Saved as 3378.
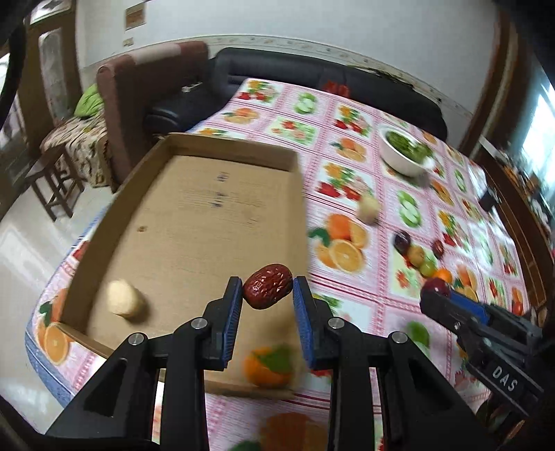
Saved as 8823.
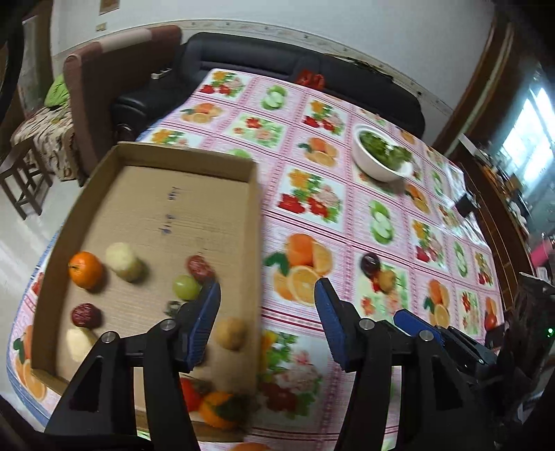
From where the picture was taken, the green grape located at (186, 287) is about 17 cm away.
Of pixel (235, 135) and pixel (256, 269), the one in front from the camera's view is pixel (256, 269).
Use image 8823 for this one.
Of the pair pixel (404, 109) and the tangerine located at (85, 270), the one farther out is pixel (404, 109).
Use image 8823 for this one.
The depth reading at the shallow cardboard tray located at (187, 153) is 25 cm.
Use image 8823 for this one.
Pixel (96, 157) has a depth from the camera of 96 cm.
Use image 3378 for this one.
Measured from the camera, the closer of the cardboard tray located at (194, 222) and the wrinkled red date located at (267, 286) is the wrinkled red date.
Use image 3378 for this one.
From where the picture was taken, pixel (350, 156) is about 38 cm away.
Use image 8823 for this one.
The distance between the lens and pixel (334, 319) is 8 cm.
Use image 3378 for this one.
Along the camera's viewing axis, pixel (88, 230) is 21 cm out.
